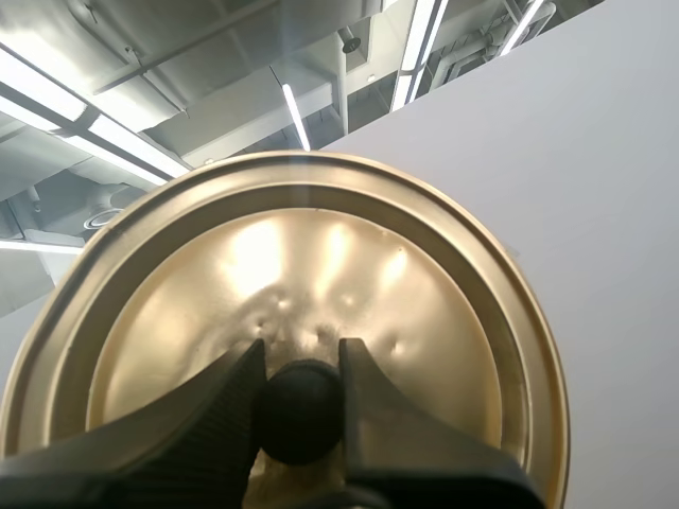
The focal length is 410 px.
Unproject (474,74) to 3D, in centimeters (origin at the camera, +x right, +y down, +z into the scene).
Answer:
(11.7, -16.2, 37.5)

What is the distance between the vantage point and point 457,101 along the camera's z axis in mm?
375

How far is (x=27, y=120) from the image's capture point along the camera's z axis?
1.612m

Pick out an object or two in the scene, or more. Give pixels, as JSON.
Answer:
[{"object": "gold lid", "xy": [319, 266]}]

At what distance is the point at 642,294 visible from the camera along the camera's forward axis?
14.52 inches

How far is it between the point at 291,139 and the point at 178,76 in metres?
2.033

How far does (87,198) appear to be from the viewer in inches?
123.27

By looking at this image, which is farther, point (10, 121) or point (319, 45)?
point (319, 45)

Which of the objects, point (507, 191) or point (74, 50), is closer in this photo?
point (507, 191)

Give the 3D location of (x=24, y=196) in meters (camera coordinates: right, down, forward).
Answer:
(-2.163, -0.368, 2.739)

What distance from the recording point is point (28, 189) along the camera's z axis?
2.580m

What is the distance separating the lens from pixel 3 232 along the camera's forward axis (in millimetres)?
2776

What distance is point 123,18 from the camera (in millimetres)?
1582

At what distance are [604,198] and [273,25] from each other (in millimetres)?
2078

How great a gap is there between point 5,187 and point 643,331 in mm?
2909

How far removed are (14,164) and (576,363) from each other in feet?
8.678

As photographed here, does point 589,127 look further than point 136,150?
No

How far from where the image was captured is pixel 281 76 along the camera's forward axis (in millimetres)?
2901
